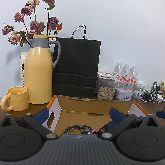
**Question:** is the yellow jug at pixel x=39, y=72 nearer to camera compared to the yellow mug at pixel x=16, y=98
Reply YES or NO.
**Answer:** NO

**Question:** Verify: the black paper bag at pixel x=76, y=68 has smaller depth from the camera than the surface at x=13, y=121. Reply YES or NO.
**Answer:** NO

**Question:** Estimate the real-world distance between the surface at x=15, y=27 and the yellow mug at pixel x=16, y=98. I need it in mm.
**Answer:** About 622mm apart.

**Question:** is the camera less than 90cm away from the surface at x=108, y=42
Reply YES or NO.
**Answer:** YES

